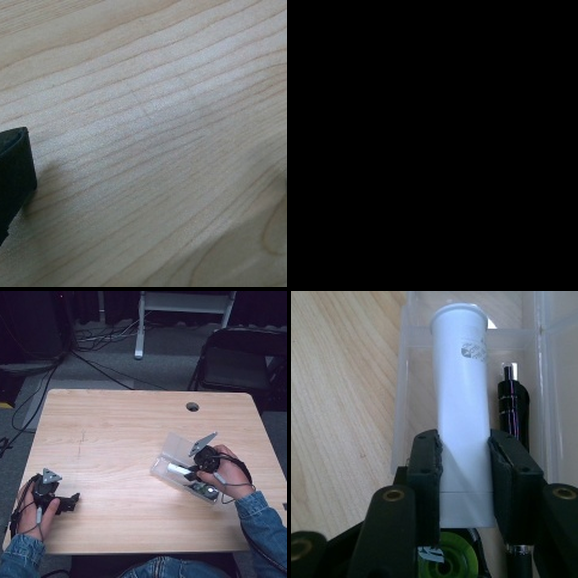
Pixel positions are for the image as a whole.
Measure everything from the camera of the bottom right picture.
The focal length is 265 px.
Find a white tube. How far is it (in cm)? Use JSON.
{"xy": [461, 401], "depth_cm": 8.2}
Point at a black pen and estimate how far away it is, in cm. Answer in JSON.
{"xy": [513, 401], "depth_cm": 13.7}
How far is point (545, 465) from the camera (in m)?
0.142
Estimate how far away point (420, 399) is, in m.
0.149
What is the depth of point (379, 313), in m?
0.158
